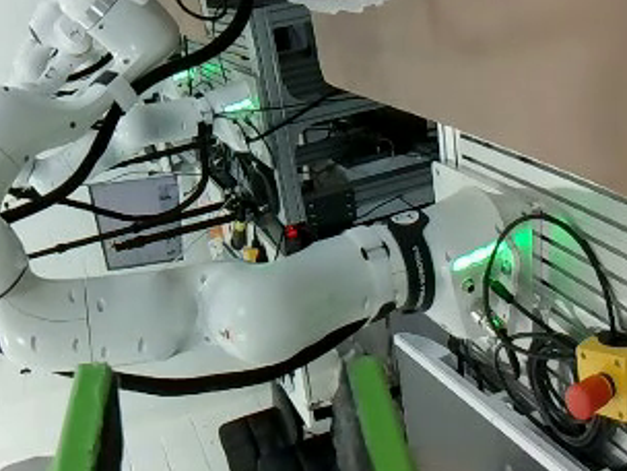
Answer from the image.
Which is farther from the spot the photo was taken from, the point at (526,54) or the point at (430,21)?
The point at (430,21).
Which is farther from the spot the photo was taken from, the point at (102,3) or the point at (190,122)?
The point at (190,122).
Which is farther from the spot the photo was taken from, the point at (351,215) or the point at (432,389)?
The point at (351,215).
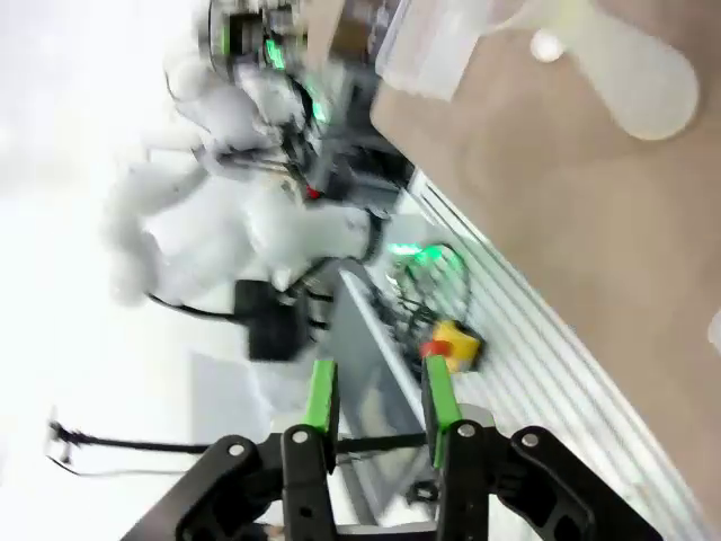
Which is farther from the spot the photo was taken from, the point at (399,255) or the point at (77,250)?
The point at (77,250).
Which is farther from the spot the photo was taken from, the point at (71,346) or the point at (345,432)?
The point at (71,346).
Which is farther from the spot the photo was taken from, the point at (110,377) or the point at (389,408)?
The point at (110,377).
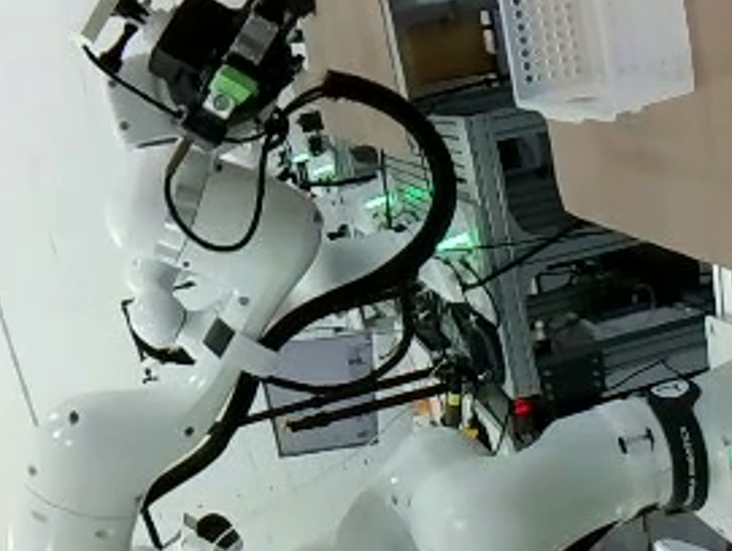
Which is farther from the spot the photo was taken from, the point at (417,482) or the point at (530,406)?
The point at (530,406).
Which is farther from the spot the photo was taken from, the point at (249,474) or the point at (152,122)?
The point at (249,474).
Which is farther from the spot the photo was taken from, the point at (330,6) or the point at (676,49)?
The point at (330,6).
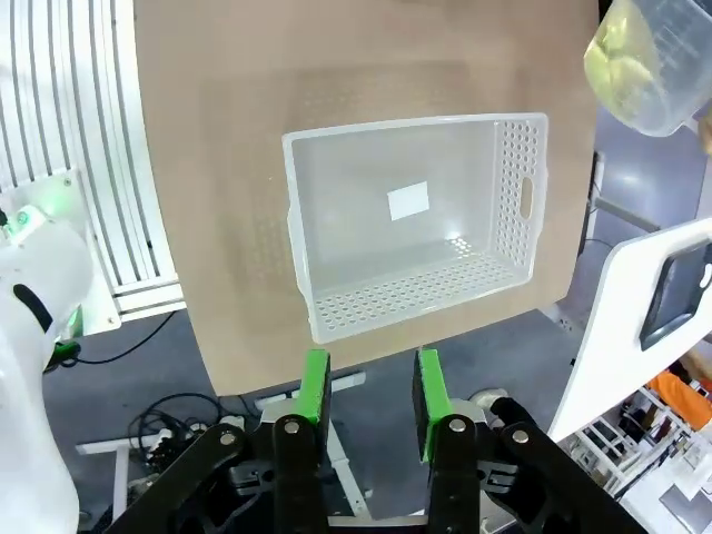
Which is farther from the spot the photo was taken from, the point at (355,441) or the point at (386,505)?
The point at (386,505).
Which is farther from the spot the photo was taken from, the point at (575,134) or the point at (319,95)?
The point at (575,134).
